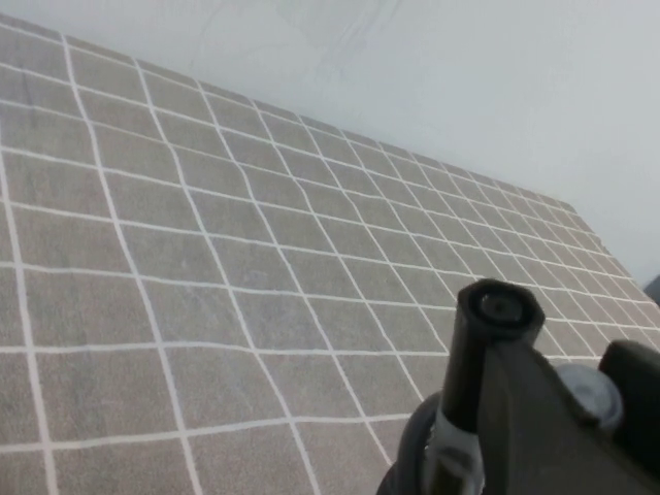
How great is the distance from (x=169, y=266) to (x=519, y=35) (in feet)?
1.35

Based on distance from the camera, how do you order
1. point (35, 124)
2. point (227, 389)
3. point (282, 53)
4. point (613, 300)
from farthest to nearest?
1. point (613, 300)
2. point (282, 53)
3. point (35, 124)
4. point (227, 389)

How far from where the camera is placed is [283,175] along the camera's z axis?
1.530 feet

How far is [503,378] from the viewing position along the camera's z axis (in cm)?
9.9

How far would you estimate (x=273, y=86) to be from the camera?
1.732ft

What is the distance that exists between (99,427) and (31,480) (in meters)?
0.03

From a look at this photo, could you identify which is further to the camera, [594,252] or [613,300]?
[594,252]

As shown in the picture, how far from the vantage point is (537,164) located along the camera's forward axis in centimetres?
72.3

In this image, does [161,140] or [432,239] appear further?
[432,239]

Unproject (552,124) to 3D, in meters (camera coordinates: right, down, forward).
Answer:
(0.238, -0.141, 0.682)

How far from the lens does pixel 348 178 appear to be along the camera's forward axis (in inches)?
20.33

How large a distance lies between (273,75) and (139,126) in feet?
0.45

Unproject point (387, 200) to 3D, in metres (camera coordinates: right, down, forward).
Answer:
(0.047, -0.046, 0.526)

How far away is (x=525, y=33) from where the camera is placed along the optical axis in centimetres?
58.3

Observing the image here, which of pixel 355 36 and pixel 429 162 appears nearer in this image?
pixel 355 36

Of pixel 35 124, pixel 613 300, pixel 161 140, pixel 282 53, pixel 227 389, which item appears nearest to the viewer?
pixel 227 389

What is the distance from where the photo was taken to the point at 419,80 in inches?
22.69

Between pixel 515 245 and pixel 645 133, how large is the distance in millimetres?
279

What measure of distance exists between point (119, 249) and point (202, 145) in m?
0.15

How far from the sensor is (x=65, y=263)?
298 millimetres

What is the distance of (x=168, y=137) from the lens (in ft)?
1.44

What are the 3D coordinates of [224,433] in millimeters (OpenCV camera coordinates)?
(-46, 77, 271)

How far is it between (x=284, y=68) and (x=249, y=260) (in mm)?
213
